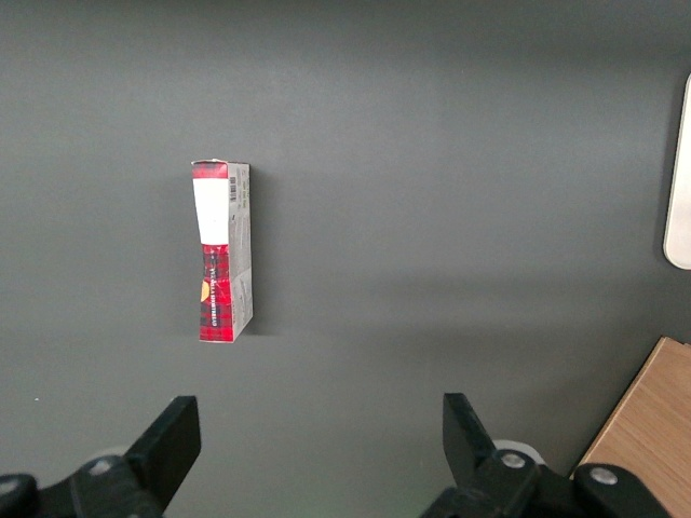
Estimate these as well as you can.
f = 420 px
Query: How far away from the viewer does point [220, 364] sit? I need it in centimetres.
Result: 58.4 cm
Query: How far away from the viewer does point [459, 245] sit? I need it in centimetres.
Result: 54.6 cm
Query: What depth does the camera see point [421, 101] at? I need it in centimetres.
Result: 50.7 cm
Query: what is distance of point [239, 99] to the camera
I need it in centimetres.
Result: 50.5 cm
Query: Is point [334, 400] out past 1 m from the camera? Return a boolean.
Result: False
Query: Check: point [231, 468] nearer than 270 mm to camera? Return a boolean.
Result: False
